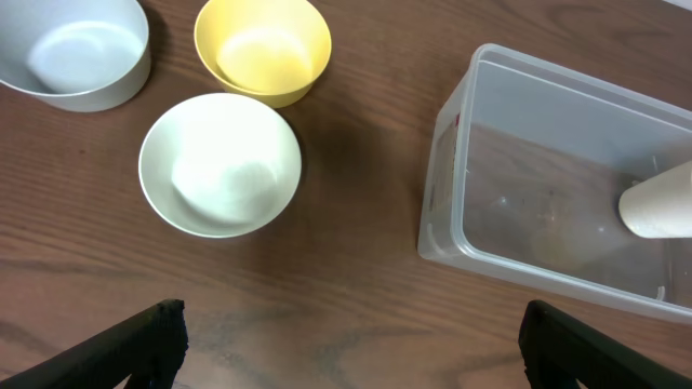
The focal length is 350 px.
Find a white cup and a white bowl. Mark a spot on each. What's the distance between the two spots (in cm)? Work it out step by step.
White cup: at (656, 200), depth ≈ 33.4 cm
White bowl: at (220, 155), depth ≈ 31.3 cm
Offset across the image ≈ 41.3 cm
Depth offset = 33.4 - 31.3 = 2.1 cm
Straight-line distance = √(offset across the image² + depth offset²) = √(41.3² + 2.1²) = 41.4 cm
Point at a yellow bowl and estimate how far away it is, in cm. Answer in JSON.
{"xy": [263, 39], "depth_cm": 36.0}
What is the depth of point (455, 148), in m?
0.260
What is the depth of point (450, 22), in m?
0.426
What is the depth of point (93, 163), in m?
0.294
